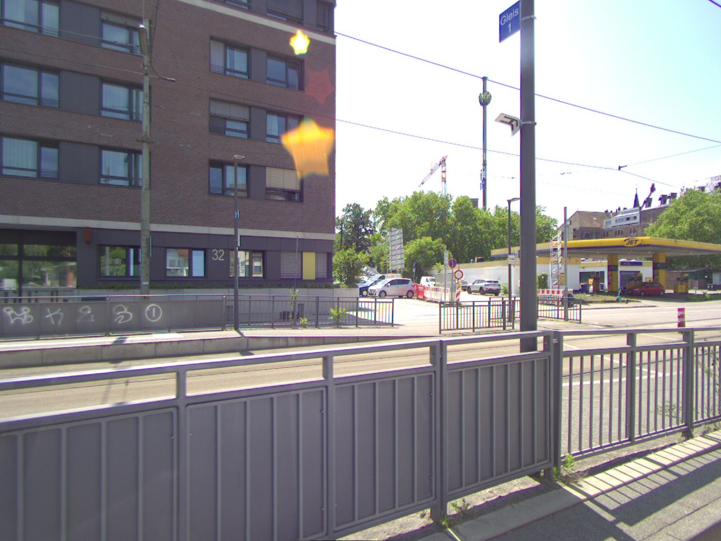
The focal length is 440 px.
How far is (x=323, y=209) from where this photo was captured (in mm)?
24409

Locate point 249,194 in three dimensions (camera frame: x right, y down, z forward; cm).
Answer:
(-563, -367, 2238)

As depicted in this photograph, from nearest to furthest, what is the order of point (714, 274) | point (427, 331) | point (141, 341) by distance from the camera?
point (141, 341) → point (427, 331) → point (714, 274)

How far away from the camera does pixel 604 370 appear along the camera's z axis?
7.70 metres

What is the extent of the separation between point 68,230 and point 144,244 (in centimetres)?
609

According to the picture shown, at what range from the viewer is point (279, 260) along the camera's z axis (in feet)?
76.5

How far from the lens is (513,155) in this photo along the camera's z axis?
305 centimetres

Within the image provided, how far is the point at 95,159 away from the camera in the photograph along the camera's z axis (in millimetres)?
19216

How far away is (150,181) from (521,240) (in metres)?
20.5

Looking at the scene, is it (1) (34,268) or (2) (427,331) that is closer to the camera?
(2) (427,331)

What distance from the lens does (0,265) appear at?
19051 millimetres

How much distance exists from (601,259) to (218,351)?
73.1m

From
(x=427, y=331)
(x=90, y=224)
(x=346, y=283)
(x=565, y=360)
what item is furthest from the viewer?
(x=346, y=283)

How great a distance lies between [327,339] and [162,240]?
41.3 feet

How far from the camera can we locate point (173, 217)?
20.5 metres

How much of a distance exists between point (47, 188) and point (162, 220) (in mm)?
4532

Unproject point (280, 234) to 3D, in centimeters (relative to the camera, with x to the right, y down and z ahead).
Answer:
(-420, -180, 2322)

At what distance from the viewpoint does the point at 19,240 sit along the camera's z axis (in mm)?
19260

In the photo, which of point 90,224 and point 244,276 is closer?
point 90,224

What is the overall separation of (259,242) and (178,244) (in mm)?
3924

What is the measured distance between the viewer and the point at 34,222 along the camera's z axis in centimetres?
1844

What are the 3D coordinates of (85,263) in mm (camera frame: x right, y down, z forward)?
(-11902, -273, 18895)
